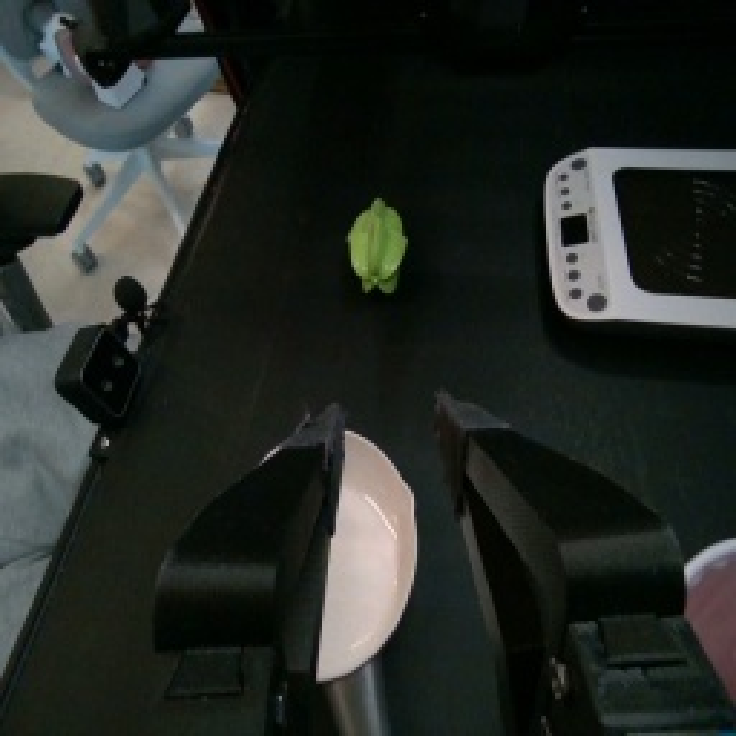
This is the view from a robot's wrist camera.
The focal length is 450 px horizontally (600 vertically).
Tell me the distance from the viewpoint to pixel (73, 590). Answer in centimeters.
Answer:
29.5 centimeters
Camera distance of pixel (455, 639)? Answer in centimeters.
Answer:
26.2 centimeters
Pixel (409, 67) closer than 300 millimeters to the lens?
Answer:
No
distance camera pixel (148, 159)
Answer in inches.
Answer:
55.5 inches
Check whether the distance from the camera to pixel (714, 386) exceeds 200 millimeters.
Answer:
Yes
